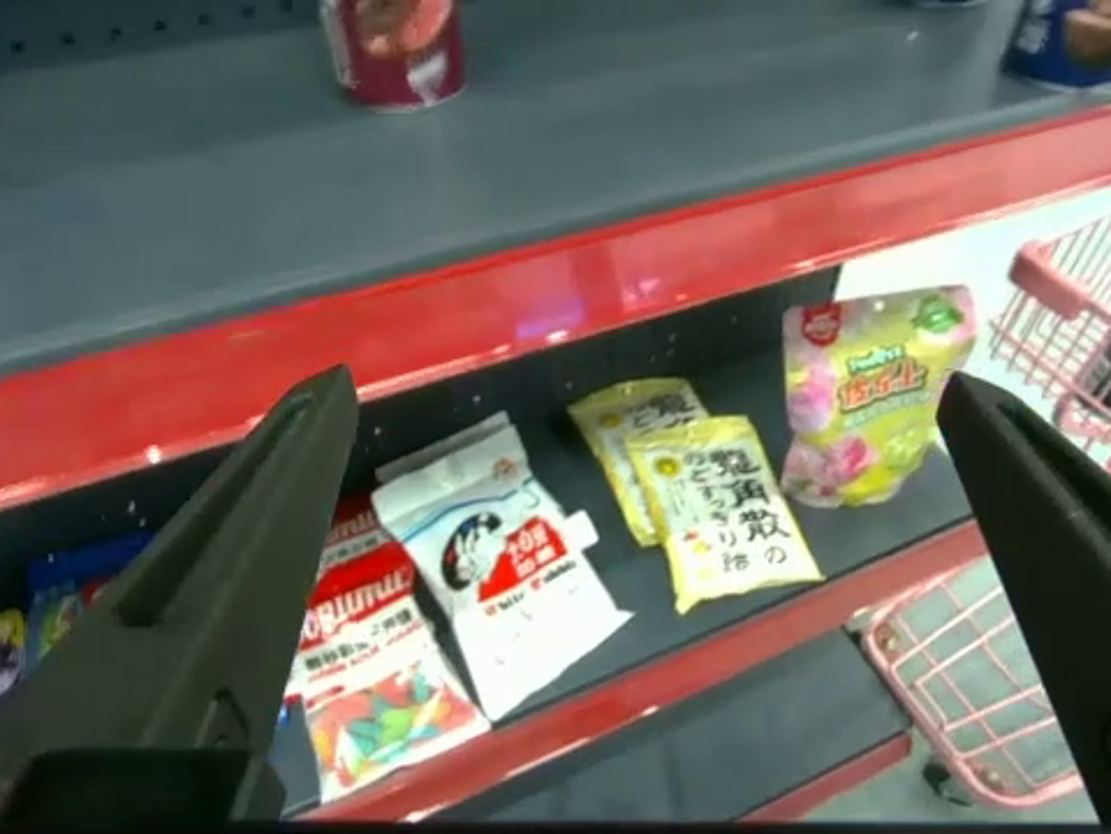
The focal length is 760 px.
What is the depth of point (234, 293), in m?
0.260
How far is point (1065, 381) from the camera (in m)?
0.637
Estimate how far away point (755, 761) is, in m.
0.920
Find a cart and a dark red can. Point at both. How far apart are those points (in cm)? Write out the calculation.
Cart: at (980, 763), depth ≈ 93.3 cm
Dark red can: at (390, 49), depth ≈ 34.8 cm
Offset in the image plane ≈ 81.6 cm
Depth offset = 93.3 − 34.8 = 58.5 cm
Total distance = √(offset in the image plane² + depth offset²) = √(81.6² + 58.5²) = 100.4 cm
